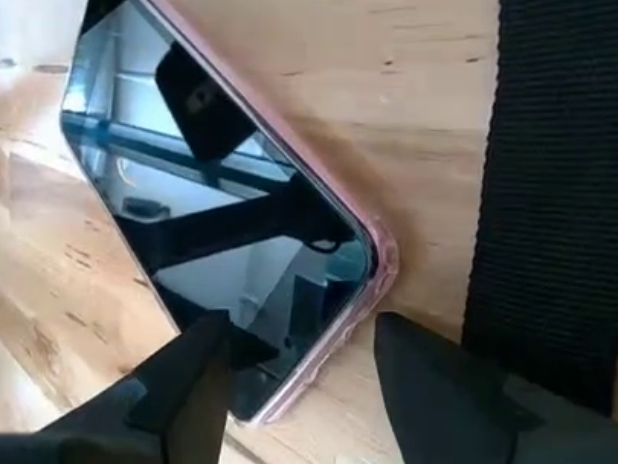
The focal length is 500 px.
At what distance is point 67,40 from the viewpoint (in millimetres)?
207

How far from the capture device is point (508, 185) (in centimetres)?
9.4

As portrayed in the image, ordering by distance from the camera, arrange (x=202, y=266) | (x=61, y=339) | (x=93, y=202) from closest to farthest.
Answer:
(x=202, y=266)
(x=93, y=202)
(x=61, y=339)

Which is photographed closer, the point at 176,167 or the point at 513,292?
the point at 513,292

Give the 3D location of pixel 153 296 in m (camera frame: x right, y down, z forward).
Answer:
(-0.057, 0.024, 0.174)

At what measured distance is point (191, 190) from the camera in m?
0.149

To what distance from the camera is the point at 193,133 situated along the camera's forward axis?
0.147m

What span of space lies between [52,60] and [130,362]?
0.143 m

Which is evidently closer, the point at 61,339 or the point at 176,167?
the point at 176,167

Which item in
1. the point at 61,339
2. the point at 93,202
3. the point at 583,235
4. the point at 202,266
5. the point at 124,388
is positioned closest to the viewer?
the point at 124,388

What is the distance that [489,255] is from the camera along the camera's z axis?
0.319 feet

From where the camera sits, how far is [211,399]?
79 millimetres

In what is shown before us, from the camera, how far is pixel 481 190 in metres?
0.098

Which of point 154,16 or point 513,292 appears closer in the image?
point 513,292

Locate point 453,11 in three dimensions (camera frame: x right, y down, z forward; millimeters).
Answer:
(27, -42, 99)

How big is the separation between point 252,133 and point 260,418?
7.9cm

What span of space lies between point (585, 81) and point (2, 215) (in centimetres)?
31.3

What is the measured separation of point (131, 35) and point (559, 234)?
0.143 meters

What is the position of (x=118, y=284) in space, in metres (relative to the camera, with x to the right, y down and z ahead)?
(-0.077, 0.021, 0.191)

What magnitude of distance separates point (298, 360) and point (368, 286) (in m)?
0.029

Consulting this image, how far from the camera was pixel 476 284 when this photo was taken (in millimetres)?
99

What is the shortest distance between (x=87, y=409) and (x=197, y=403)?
1.5 cm

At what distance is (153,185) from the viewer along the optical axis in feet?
0.535
